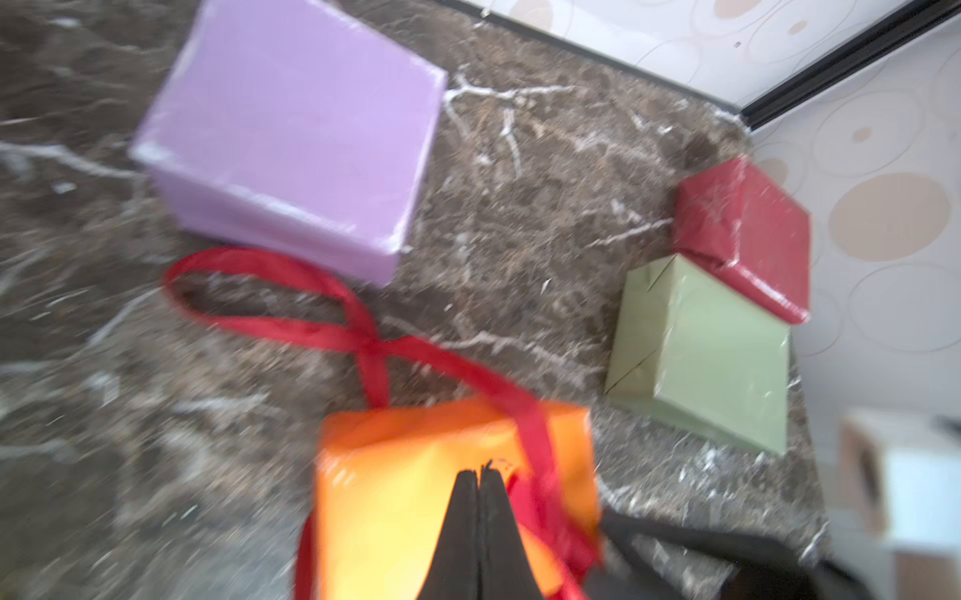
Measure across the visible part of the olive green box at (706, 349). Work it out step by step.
Actual size ≈ 17.8 cm
Edges: (616, 332), (788, 366)
Apparent size = √((788 - 616)² + (366 - 332)²) = 175 px
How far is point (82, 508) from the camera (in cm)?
18.3
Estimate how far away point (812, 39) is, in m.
0.448
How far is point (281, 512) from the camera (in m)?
0.216
